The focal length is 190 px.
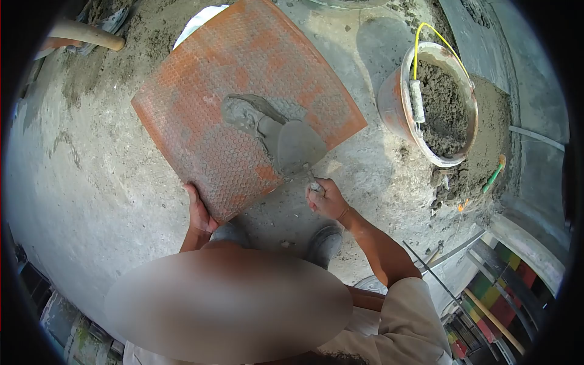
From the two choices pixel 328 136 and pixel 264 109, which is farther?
pixel 328 136

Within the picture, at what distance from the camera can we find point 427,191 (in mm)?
564

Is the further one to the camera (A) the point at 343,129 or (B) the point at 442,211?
(B) the point at 442,211

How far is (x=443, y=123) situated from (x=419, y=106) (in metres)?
0.208

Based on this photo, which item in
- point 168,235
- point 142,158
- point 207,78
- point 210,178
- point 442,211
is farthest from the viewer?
point 442,211

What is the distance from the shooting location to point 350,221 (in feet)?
1.296

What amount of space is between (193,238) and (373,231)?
401 mm

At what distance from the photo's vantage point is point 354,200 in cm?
60.8

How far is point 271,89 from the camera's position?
32.0cm

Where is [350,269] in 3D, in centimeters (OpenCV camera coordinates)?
(25.5, 36.4, 73.3)

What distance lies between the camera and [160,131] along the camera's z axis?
0.330 m

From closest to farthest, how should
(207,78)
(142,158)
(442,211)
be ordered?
(207,78) → (142,158) → (442,211)

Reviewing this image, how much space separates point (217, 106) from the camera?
0.325 meters

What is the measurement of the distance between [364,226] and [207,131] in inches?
15.14

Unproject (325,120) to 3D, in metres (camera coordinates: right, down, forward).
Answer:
(0.066, -0.129, 0.346)

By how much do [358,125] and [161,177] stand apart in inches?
22.42

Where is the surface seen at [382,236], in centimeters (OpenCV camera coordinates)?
(19.8, 11.1, 36.7)

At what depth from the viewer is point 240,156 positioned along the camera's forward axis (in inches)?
14.21

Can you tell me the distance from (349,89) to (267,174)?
316 mm

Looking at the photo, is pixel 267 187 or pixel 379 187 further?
pixel 379 187

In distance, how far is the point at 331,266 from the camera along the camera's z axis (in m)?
0.702

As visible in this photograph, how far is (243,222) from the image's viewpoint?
57.1 centimetres

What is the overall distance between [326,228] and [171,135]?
0.523m
